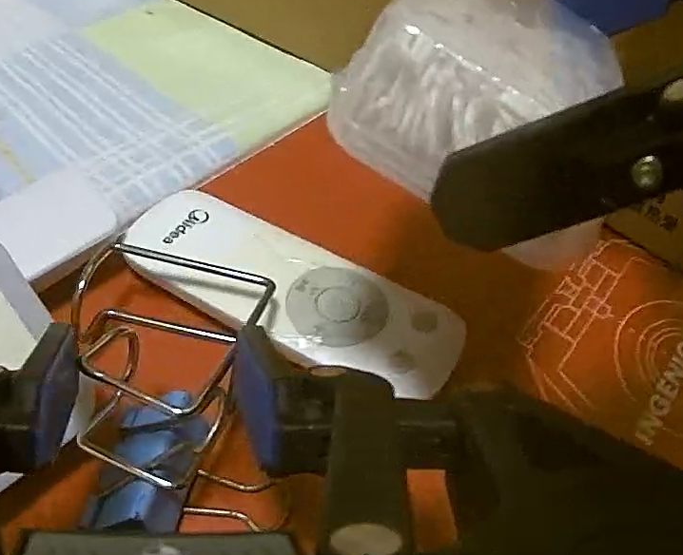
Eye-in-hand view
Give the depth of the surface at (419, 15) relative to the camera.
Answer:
12.2 centimeters.
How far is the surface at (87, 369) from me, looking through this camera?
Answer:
About 20.0 centimeters.
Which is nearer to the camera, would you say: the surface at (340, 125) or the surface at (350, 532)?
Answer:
That would be the surface at (350, 532).
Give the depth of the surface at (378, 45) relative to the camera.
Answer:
It's 12.1 centimeters away.
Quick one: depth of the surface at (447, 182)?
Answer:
The depth is 11.9 centimeters.
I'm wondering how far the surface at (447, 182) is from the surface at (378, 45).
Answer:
roughly 2.7 centimeters
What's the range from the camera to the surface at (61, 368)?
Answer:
Somewhere near 12.2 centimeters.
